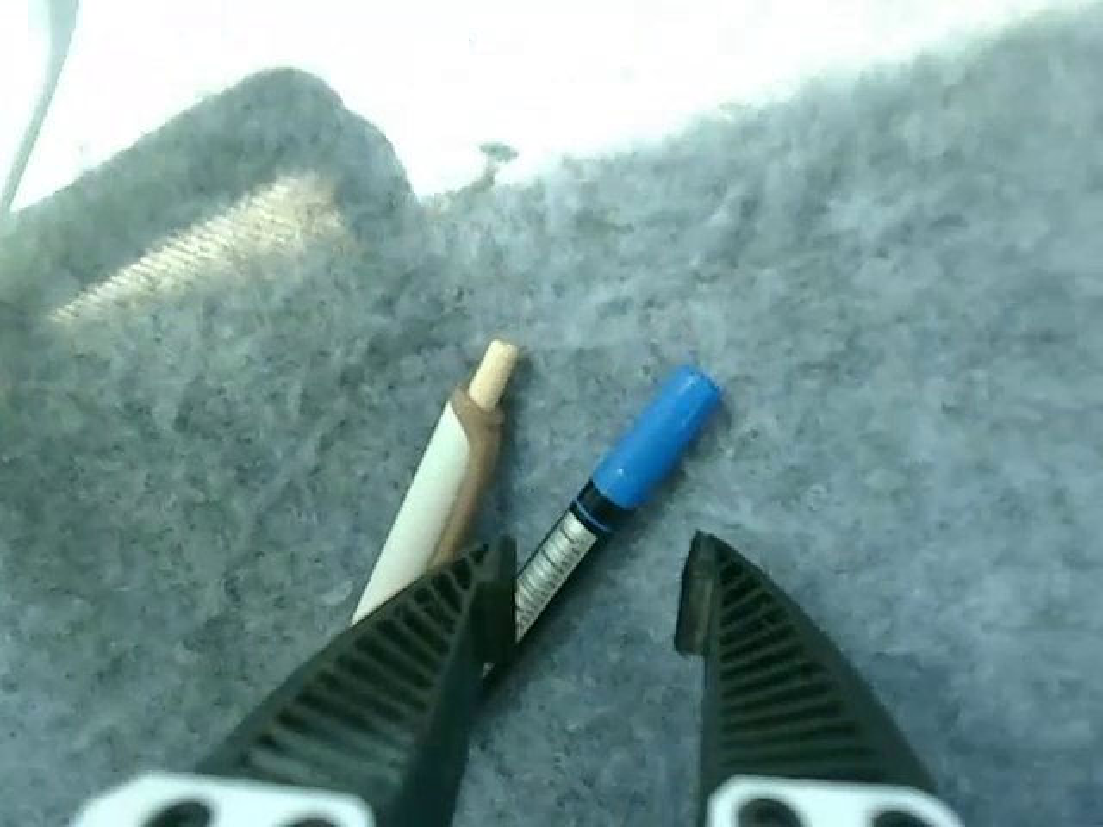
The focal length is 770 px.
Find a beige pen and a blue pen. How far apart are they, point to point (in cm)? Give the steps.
Beige pen: pixel (438, 502), depth: about 14.1 cm
Blue pen: pixel (629, 464), depth: about 13.1 cm
Difference in the image plane: about 3.5 cm
Depth difference = 14.1 - 13.1 = 1.0 cm
Distance = sqrt(difference in the image plane^2 + depth difference^2) = sqrt(3.5^2 + 1.0^2) = 3.6 cm
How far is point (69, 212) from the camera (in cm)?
16.2
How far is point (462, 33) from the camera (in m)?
0.137
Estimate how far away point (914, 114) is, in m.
0.121
